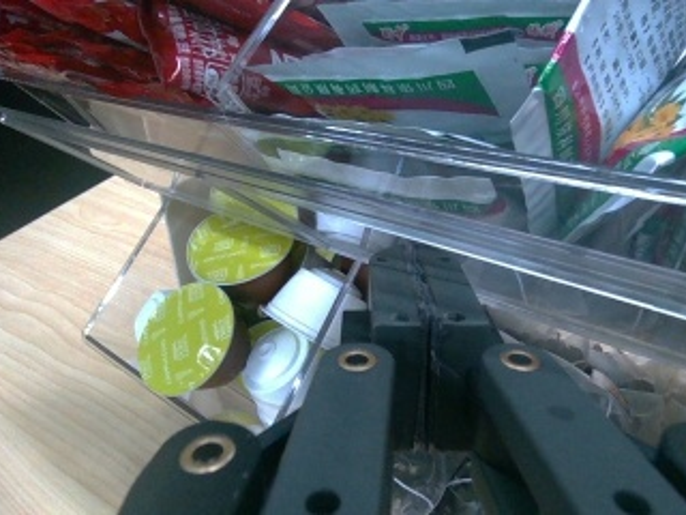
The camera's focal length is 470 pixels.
[INFO] can see the sachets: yes
[INFO] farther of pixel (356, 365) and pixel (663, 65): pixel (663, 65)
[INFO] capsules pixel: (185, 333)
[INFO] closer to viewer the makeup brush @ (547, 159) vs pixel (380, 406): no makeup brush visible
